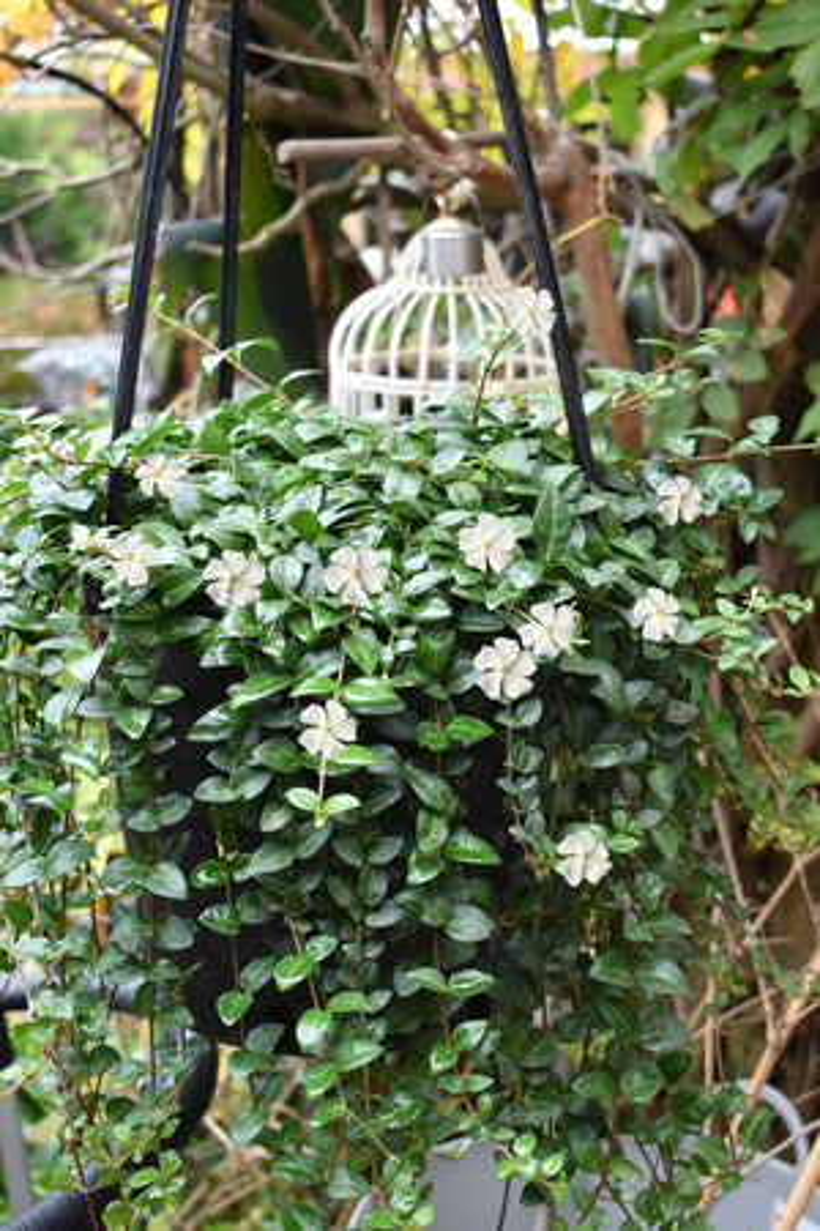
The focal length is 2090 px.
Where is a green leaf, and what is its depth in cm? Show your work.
Pixel: (550, 523)
Endpoints: (550, 488), (550, 559)
Span in the image = 559 - 488 = 71 px
Real span ≈ 3.2 cm
Depth = focal length × real span / span in the image = 2090 × 3.2 / 71 = 94.2 cm
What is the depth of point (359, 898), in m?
0.929
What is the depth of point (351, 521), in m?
0.976
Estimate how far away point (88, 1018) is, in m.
0.972
